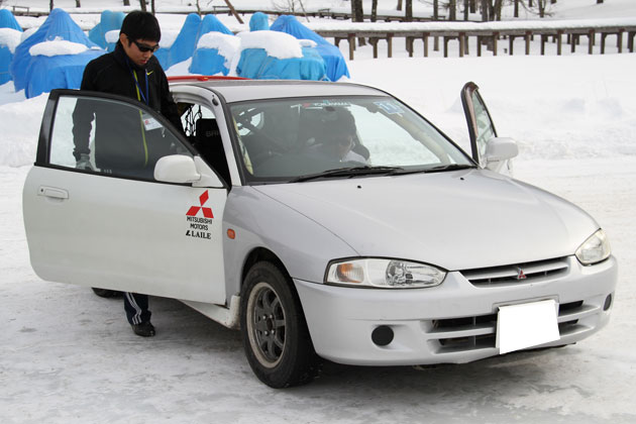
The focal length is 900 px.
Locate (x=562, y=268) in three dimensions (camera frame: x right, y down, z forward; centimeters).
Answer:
(112, 26, 413)

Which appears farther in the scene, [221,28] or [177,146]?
[221,28]

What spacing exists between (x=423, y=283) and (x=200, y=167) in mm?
1570

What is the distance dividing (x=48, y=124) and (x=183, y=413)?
2222 mm

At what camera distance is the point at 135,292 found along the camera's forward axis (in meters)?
5.18

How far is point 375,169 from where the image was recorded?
4.98 meters

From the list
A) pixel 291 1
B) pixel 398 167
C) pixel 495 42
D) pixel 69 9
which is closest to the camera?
pixel 398 167

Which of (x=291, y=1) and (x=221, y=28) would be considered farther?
(x=291, y=1)

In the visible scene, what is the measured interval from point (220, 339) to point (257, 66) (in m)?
12.3

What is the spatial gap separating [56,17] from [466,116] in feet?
54.0

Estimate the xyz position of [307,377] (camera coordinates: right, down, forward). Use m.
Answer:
(-0.05, 0.79, 4.30)

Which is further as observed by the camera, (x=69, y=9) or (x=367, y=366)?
(x=69, y=9)

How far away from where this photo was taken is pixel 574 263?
417 centimetres

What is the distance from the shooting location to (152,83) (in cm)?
564

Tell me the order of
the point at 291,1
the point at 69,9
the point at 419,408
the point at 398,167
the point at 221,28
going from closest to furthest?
the point at 419,408
the point at 398,167
the point at 221,28
the point at 69,9
the point at 291,1

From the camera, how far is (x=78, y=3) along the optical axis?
246 ft

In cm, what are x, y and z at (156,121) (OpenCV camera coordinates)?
(-92, -52, 518)

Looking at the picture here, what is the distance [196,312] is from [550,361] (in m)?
2.42

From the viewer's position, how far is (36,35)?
20719 mm

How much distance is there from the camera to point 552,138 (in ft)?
43.4

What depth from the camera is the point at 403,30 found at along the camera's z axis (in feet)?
91.8

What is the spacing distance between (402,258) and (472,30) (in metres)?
24.2

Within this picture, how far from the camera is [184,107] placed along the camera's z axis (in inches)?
244
